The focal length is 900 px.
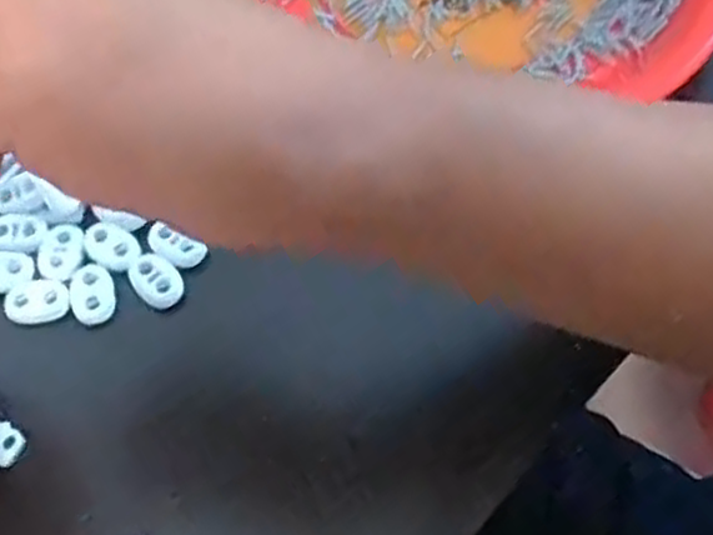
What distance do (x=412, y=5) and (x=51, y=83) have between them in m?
0.24

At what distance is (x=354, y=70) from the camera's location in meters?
0.18

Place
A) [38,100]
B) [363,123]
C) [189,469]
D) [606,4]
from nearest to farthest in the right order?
1. [38,100]
2. [363,123]
3. [189,469]
4. [606,4]

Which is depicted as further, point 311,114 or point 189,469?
point 189,469

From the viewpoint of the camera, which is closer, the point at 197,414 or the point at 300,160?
the point at 300,160

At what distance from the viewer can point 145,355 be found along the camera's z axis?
31.7 cm

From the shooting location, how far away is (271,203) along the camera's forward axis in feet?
0.62

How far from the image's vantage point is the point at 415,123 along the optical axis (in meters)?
0.19

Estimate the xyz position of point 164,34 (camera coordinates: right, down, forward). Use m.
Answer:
(-0.035, -0.043, 0.163)

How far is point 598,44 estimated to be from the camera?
36.6cm

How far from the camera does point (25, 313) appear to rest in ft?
1.03

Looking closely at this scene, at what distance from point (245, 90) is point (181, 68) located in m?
0.01

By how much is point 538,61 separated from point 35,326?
21.9cm

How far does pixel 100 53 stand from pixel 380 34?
0.738ft

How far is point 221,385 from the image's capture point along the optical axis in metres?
0.32

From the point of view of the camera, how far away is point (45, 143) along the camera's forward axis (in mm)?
166

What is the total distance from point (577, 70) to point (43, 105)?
249mm

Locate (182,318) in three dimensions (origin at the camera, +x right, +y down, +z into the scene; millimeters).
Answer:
(-62, 18, 319)

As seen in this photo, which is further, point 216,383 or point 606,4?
point 606,4

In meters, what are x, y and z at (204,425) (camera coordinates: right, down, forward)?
(-0.053, 0.055, 0.312)

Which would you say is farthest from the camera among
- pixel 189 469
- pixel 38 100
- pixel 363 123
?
pixel 189 469

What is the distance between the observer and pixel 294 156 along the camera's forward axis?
0.18 m
